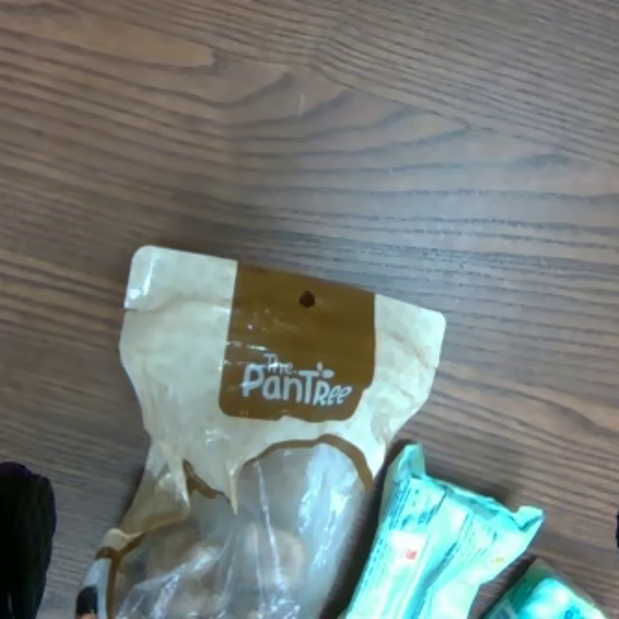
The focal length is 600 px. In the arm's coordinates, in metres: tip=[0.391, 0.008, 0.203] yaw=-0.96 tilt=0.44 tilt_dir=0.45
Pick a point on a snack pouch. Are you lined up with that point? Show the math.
Snack pouch: pixel (280, 360)
Spot straight below the gripper: (299, 360)
Gap right in the image ≈ -0.008 m
Gap up in the image ≈ 0.001 m
Image right, in the arm's axes = (cos(yaw), sin(yaw)) = (cos(-0.96), sin(-0.96)) = (0.574, -0.819)
Image up, in the arm's axes = (-sin(yaw), cos(yaw)) = (0.819, 0.574)
Move = gap right × image right + gap up × image up = -0.008 × (0.574, -0.819) + 0.001 × (0.819, 0.574) = (-0.004, 0.007) m
Target = tip + move = (0.391, 0.008) + (-0.004, 0.007) = (0.387, 0.015) m
Distance to move = √((-0.004)² + 0.007²) = 0.008 m
Lined up (within 0.02 m)? 0.008 < 0.02, so yes
